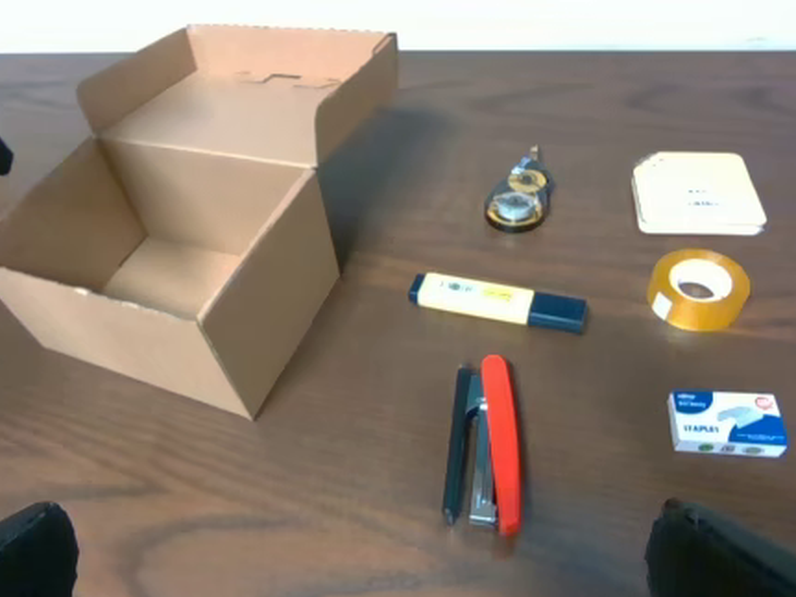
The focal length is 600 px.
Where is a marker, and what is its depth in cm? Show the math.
Location: (442, 292)
Edges: (412, 286), (585, 318)
Span in the image = √((585 - 412)² + (318 - 286)²) = 176 px
Actual span ≈ 11.4 cm
Depth = focal length · actual span / span in the image = 600 · 11.4 / 176 = 38.9 cm
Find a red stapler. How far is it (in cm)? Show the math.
Location: (482, 400)
Edges: (482, 366), (482, 523)
Span in the image = 523 - 366 = 157 px
Actual span ≈ 9.1 cm
Depth = focal length · actual span / span in the image = 600 · 9.1 / 157 = 34.8 cm
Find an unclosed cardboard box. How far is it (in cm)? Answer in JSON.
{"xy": [159, 265], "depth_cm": 49.5}
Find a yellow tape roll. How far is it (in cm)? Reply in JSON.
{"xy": [687, 267], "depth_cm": 38.3}
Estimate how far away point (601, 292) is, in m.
0.405
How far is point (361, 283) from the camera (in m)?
0.445
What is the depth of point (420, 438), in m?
0.358
